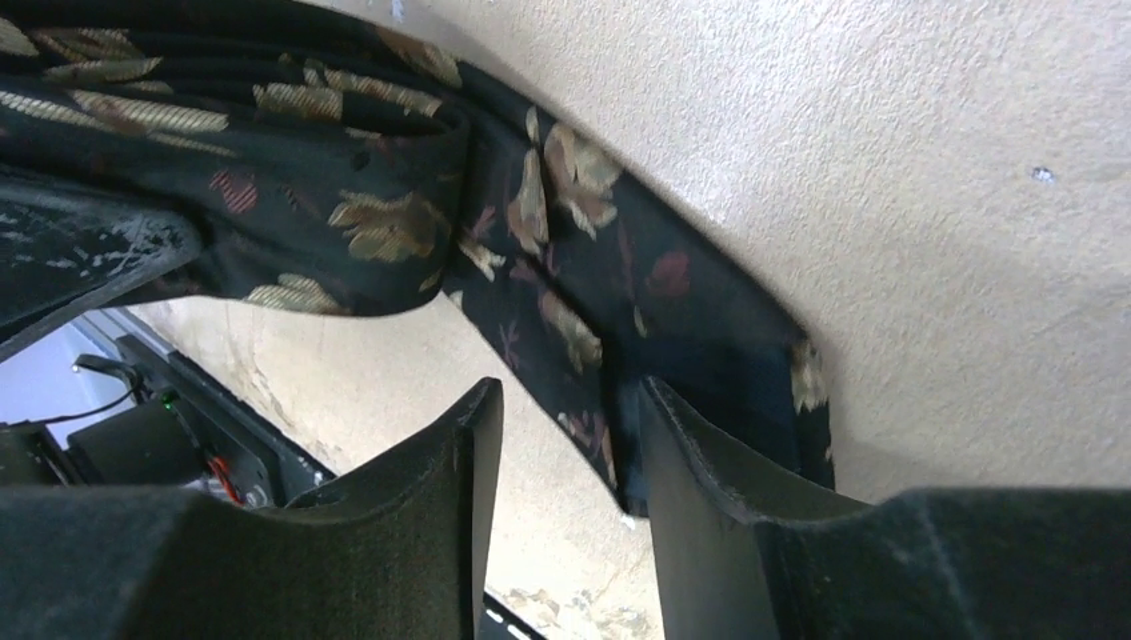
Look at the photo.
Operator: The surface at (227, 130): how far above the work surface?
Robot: Approximately 2.3in
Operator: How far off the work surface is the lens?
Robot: Approximately 4.7in
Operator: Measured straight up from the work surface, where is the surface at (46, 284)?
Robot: Approximately 3.6in
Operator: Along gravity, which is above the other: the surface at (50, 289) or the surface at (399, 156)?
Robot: The surface at (50, 289)
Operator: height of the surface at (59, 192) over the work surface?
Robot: Approximately 3.3in
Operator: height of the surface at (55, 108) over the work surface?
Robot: Approximately 3.2in
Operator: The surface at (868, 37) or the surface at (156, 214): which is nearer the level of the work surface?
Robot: The surface at (868, 37)
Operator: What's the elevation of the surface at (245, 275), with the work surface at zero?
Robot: Approximately 2.3in
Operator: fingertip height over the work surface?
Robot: Approximately 0.7in
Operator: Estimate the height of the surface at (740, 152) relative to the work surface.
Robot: Approximately 0.0in
